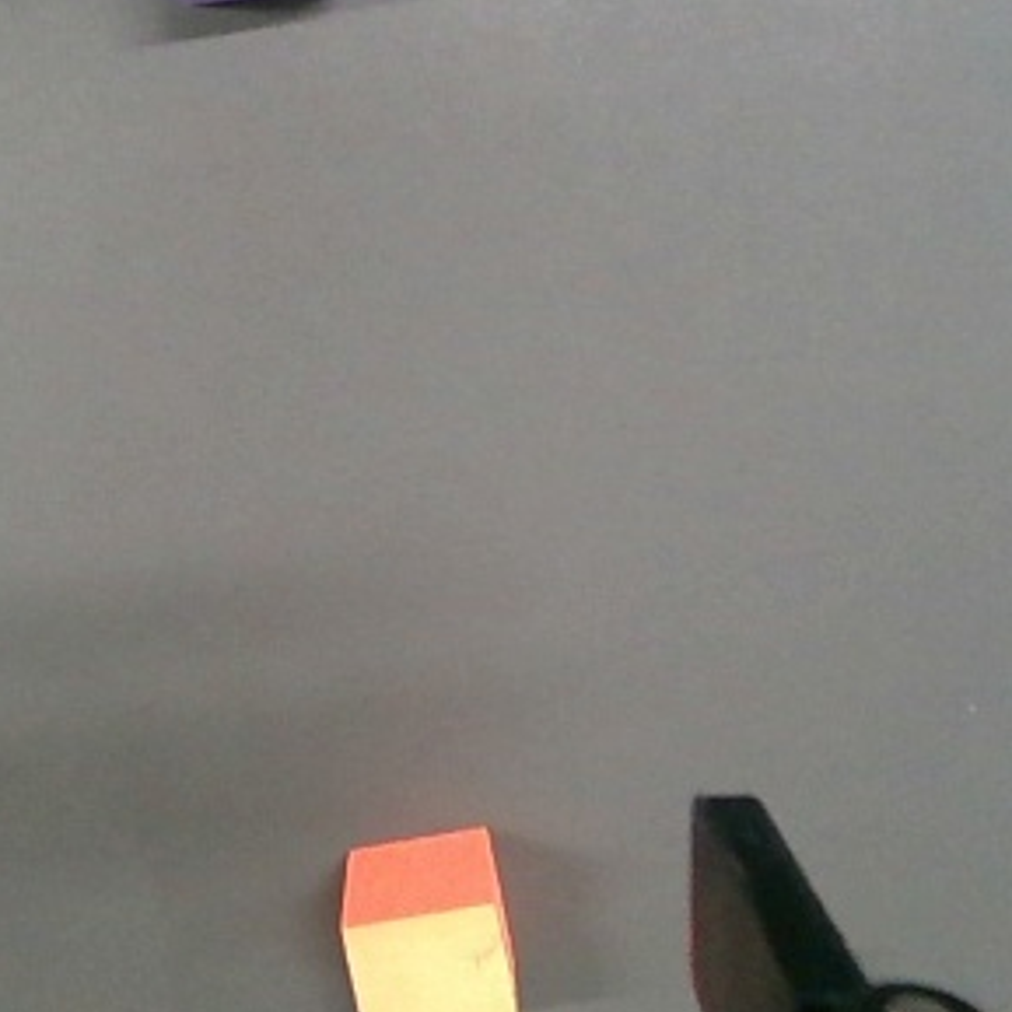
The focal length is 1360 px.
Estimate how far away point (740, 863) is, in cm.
13.2
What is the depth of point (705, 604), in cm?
55.3
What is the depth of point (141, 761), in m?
0.574
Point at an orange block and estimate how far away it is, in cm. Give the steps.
Pixel: (421, 919)
Edges: (347, 965), (509, 937)
Size in the image = sqrt((509 - 347)^2 + (965 - 937)^2) = 164 px
Physical size ≈ 6.3 cm
Distance from the camera = focal length * physical size / size in the image = 1360 * 6.3 / 164 = 52.2 cm
